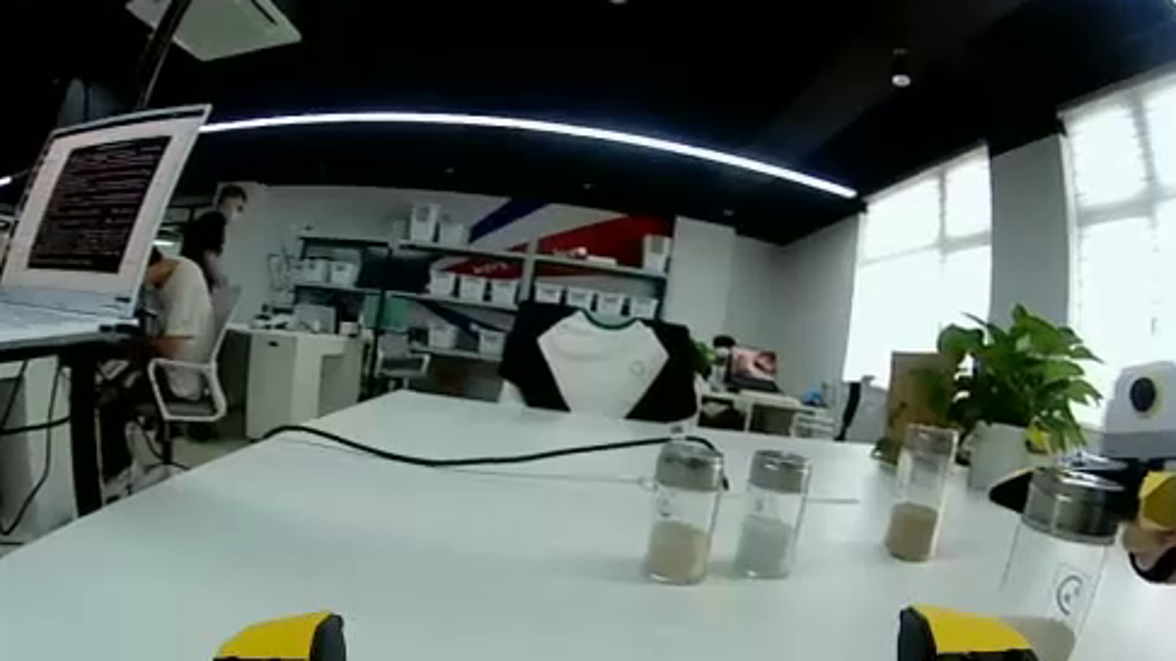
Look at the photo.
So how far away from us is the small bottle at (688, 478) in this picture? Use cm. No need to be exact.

32 centimeters

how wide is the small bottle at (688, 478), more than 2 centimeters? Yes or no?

Yes

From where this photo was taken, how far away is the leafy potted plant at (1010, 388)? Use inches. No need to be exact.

30 inches

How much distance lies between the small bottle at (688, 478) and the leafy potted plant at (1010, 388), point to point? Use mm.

803 millimeters

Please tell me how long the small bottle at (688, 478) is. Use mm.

93 millimeters

